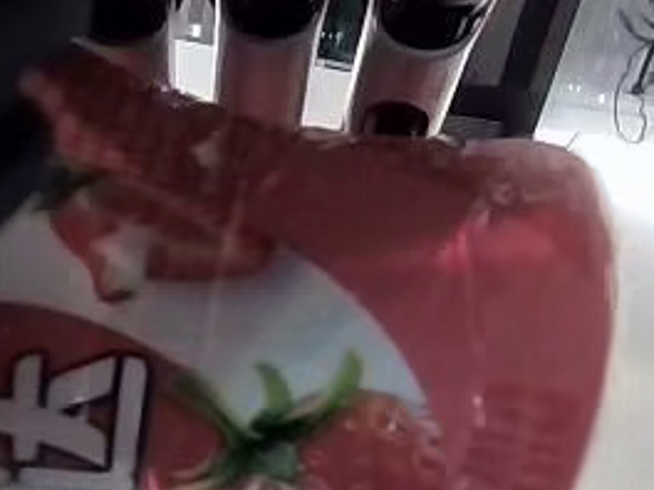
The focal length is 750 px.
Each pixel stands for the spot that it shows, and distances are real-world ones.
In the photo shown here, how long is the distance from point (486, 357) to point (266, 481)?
0.099 ft

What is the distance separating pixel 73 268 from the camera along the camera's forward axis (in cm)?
8.7

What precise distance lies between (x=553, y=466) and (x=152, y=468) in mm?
48

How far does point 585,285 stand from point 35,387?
0.07 meters

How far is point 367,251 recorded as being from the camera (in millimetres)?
95

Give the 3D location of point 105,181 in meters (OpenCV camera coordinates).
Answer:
(-0.027, -0.008, 0.089)

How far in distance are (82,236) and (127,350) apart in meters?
0.01

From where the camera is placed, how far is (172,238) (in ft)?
0.29

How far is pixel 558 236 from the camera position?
9.9 centimetres

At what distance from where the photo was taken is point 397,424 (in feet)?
0.31

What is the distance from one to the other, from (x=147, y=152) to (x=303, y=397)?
0.118 ft

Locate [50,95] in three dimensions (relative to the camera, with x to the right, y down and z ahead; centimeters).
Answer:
(-3.5, -2.0, 9.3)

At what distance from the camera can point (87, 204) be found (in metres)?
0.09

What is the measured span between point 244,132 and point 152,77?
4.7 centimetres

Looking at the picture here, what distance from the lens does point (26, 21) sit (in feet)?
0.19

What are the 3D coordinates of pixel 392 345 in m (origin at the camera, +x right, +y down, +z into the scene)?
(0.008, 0.012, 0.094)

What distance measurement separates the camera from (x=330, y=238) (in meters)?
0.10

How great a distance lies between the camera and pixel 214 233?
3.57 inches

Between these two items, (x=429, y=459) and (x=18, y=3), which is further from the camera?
(x=429, y=459)
